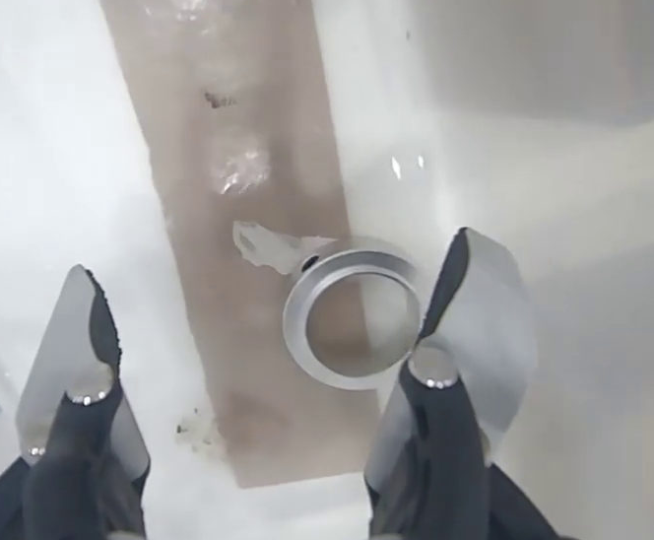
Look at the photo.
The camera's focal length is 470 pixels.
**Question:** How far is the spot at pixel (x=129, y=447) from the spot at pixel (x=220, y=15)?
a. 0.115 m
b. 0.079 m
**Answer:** a

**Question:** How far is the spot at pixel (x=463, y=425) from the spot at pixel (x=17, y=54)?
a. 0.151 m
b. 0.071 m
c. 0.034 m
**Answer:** a

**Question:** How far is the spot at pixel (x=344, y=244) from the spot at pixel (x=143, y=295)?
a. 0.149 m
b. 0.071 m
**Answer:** b

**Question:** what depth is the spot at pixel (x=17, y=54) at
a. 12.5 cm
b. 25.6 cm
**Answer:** a

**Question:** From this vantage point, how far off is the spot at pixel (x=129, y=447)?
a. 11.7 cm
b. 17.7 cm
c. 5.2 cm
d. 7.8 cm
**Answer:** d

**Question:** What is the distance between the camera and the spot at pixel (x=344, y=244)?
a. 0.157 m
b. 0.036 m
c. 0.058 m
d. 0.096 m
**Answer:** a

